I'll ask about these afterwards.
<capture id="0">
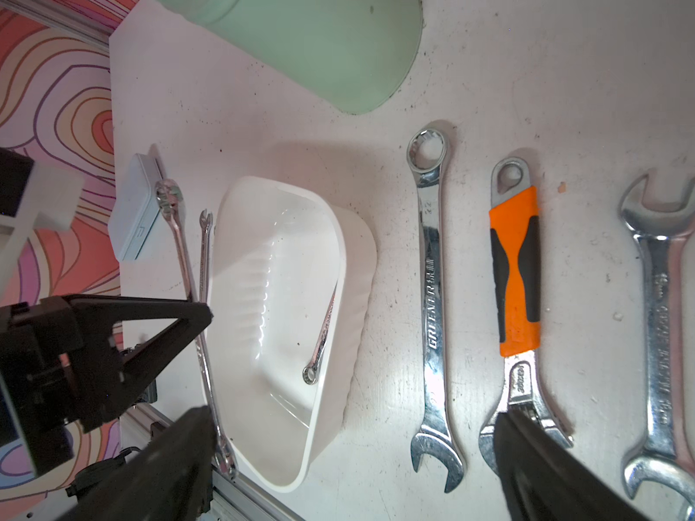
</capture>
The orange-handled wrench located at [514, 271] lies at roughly 0.185 m from the camera.
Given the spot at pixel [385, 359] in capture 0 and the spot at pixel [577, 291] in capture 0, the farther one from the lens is the spot at pixel [385, 359] in capture 0.
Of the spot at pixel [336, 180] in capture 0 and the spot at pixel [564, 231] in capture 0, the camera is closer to the spot at pixel [564, 231] in capture 0.
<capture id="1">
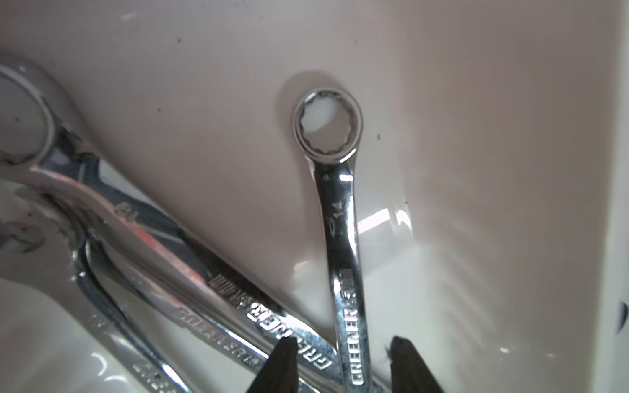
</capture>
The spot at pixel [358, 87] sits 0.090 m from the camera.
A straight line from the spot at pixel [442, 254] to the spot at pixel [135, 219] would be 0.115 m long.
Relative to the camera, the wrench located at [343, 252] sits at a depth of 0.104 m.
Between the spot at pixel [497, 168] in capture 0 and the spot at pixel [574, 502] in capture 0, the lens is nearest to the spot at pixel [574, 502] in capture 0.
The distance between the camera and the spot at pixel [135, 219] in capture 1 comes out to 0.096 m.
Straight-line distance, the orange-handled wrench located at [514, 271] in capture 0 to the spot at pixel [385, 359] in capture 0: 0.132 m.
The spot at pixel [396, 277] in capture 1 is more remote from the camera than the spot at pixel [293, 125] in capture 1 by 0.026 m.
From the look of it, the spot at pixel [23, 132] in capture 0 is 0.580 m from the camera.
